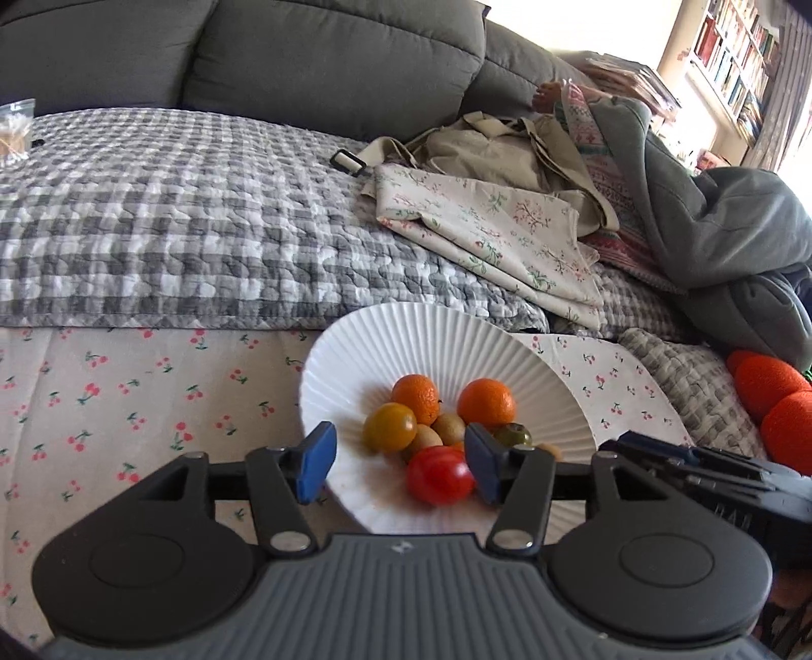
Operator: For the yellow-orange tomato at pixel <390, 429> to end up at the cherry-print cloth at pixel <97, 408>, does it shift right or left?
Robot: left
Operator: which way does the cherry-print cloth at pixel <97, 408> need to move to get to the tan round fruit at pixel <449, 425>? left or right?
Robot: right
Operator: is the red tomato at pixel <438, 475> left or right of the cherry-print cloth at pixel <97, 408> in this picture?
Robot: right
